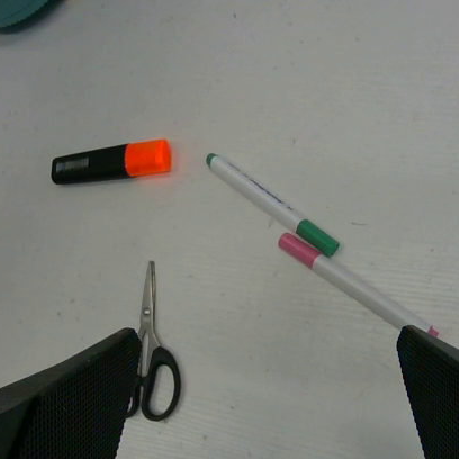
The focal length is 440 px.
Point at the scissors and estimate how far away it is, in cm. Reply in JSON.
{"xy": [156, 357], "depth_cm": 32.1}
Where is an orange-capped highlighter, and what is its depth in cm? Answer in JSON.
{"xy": [132, 160], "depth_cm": 34.4}
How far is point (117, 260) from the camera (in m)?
0.348
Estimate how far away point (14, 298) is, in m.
0.365
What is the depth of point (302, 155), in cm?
32.9
